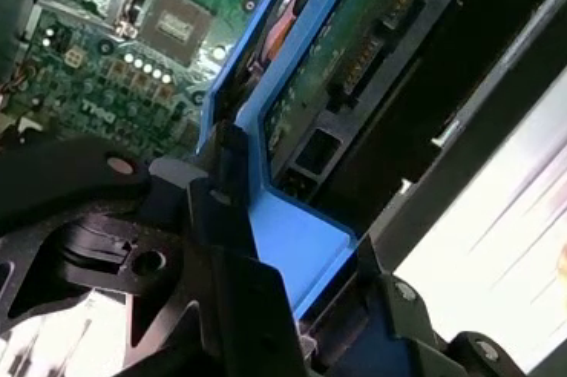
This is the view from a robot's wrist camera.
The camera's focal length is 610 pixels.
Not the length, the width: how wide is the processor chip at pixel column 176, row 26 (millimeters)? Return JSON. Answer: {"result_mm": 41}
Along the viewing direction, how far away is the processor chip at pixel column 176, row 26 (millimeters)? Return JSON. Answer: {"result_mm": 413}
